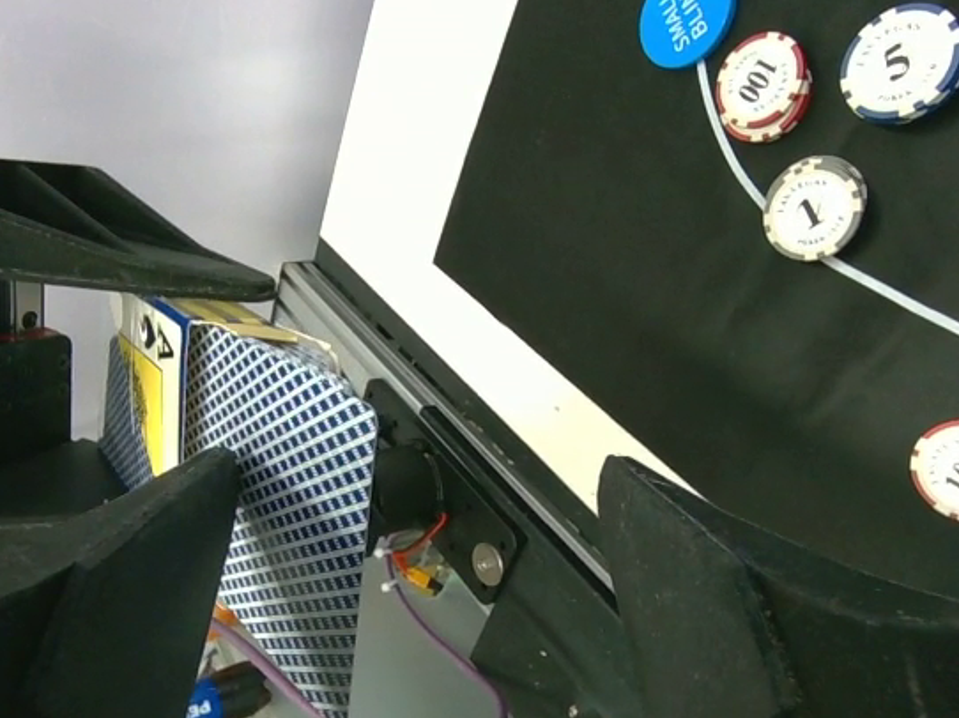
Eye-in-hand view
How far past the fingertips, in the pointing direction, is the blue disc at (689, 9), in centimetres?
Still 27.1 cm.

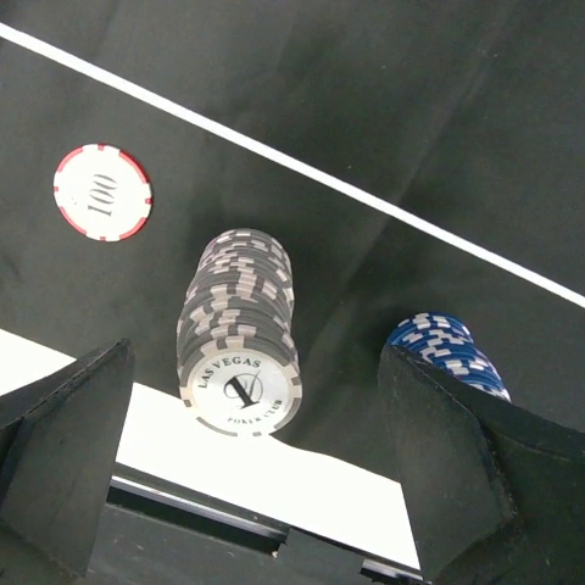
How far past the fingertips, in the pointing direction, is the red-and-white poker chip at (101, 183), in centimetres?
Still 7.5 cm.

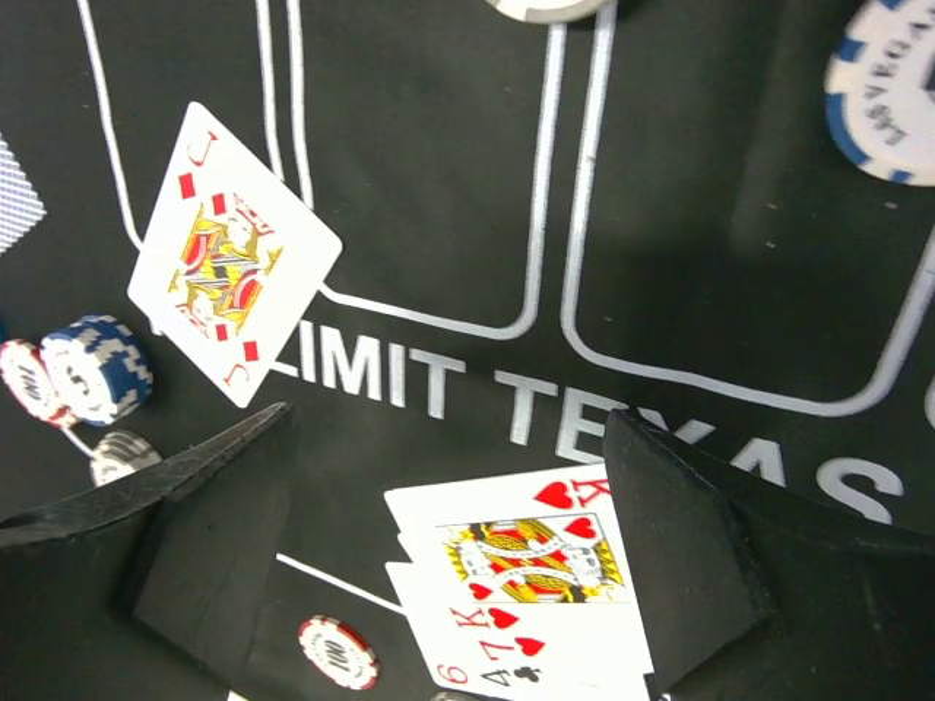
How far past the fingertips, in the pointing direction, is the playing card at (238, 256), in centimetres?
Still 5.9 cm.

